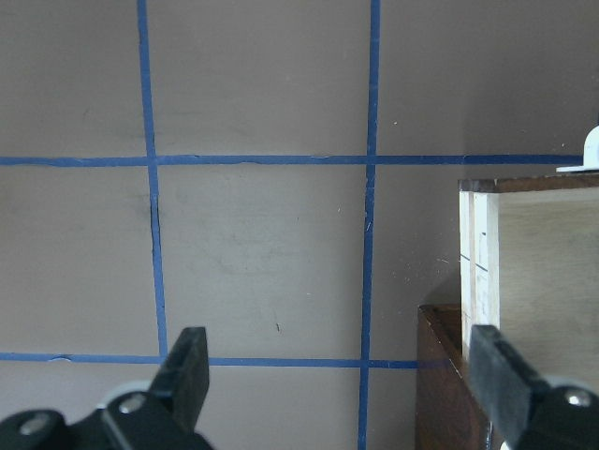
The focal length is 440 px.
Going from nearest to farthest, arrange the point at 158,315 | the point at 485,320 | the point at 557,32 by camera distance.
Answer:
the point at 485,320
the point at 557,32
the point at 158,315

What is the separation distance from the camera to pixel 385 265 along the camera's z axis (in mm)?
487

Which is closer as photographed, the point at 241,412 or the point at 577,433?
the point at 577,433

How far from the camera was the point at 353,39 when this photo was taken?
44.6 cm

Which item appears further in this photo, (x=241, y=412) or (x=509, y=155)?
(x=241, y=412)

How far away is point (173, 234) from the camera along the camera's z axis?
0.489 metres

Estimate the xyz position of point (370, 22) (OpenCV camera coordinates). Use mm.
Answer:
(64, -203, 443)

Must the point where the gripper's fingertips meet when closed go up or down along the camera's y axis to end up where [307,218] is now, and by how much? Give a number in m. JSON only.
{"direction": "up", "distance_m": 0.044}

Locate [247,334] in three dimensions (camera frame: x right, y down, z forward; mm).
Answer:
(-69, 128, 508)

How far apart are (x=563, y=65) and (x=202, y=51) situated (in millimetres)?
370

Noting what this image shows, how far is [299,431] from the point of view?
52.7 centimetres

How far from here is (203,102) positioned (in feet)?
1.516

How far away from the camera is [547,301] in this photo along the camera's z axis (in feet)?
1.182

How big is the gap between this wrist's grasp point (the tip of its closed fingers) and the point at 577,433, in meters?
0.086

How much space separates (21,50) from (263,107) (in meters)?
0.263

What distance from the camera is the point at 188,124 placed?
46.7 cm

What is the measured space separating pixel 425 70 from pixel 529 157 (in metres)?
0.143

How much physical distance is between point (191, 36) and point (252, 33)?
63 mm

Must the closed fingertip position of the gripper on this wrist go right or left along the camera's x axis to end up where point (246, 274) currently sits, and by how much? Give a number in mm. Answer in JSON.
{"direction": "left", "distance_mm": 80}

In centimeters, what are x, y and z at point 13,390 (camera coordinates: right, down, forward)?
(-35.9, 20.4, 53.2)

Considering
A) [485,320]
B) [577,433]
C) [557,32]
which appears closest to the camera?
[577,433]

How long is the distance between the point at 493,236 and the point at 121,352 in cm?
43.3

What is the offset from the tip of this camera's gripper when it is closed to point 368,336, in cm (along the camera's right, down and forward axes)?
(5.9, 9.0, 34.3)

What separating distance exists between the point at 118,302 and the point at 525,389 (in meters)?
0.486

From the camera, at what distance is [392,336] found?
1.645 feet

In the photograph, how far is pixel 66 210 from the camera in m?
0.488

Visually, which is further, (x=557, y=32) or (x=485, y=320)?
(x=557, y=32)
